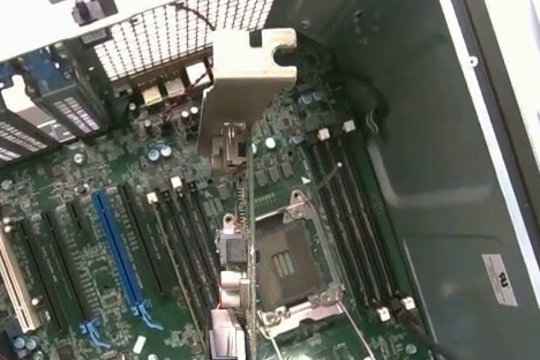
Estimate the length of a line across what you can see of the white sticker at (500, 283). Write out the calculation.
Real size: about 3.1 cm
Endpoints: (490, 254), (509, 306)
Apparent size = sqrt((509 - 490)^2 + (306 - 254)^2) = 55 px
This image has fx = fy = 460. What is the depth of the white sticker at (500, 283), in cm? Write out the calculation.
Depth = focal length * real size / apparent size = 460 * 3.1 / 55 = 25.9 cm
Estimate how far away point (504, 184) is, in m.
0.208
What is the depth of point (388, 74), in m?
0.288
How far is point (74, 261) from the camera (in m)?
0.347
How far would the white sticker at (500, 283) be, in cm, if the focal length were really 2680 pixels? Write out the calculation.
Depth = focal length * real size / apparent size = 2680 * 3.1 / 55 = 151.1 cm
